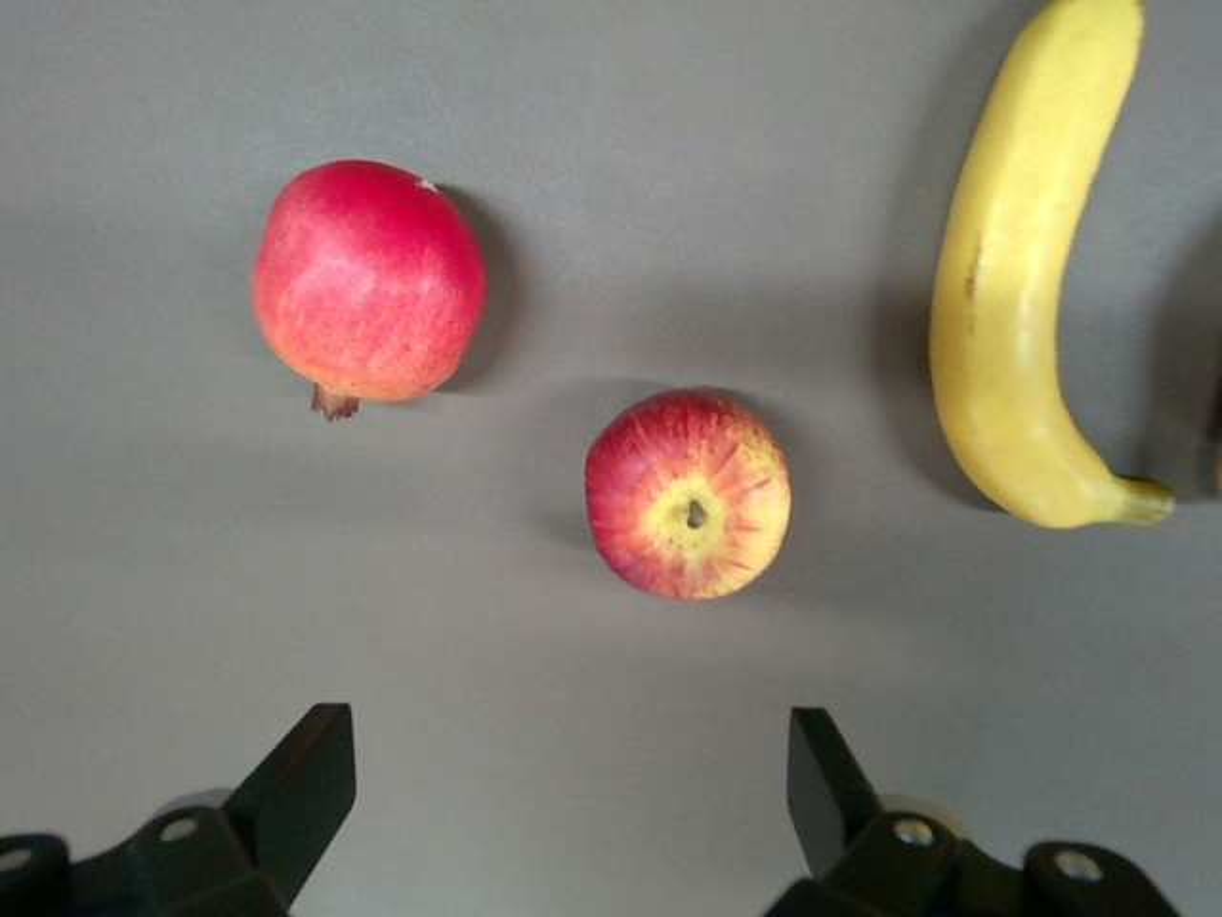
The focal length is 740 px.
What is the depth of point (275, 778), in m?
0.12
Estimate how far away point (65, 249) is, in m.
0.30
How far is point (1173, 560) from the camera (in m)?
0.30
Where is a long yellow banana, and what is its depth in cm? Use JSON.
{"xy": [1066, 71], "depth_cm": 22.4}
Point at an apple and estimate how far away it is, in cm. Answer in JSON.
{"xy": [690, 497], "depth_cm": 24.2}
